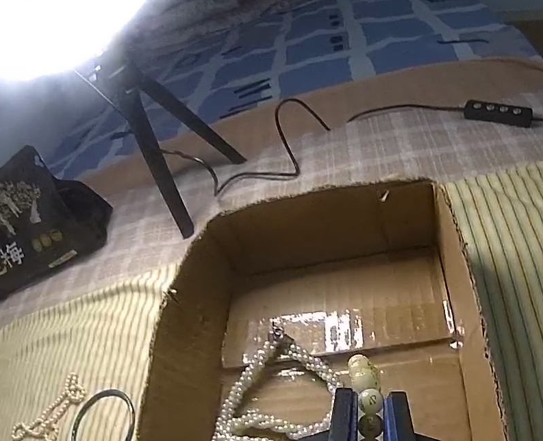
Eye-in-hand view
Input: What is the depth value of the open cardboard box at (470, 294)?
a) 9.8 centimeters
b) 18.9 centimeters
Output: b) 18.9 centimeters
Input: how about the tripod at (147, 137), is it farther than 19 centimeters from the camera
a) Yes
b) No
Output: a) Yes
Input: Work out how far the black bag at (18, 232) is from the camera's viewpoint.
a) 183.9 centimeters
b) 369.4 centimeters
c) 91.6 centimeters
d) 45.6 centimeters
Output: d) 45.6 centimeters
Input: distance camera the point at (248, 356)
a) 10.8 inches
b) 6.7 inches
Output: a) 10.8 inches
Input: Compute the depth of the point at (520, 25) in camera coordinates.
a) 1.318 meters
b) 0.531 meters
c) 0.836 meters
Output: a) 1.318 meters
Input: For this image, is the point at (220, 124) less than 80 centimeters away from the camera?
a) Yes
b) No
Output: a) Yes
